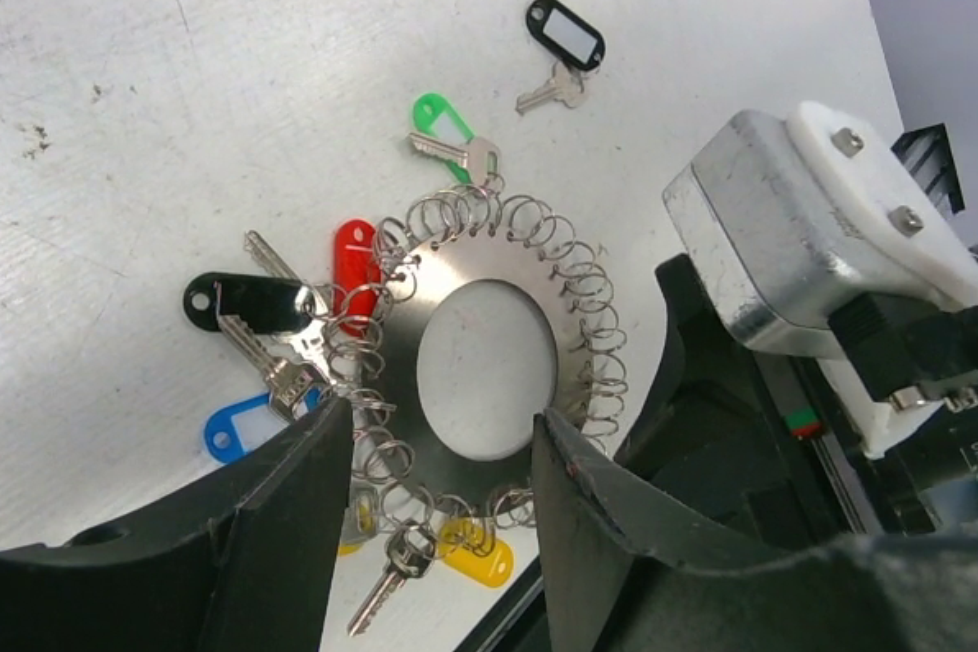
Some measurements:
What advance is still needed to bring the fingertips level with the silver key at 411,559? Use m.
Something like 0.025m.
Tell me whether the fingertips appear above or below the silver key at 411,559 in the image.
The fingertips appear above the silver key at 411,559 in the image.
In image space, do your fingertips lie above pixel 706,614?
Yes.
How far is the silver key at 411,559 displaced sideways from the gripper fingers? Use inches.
I'd say 0.7in to the left.
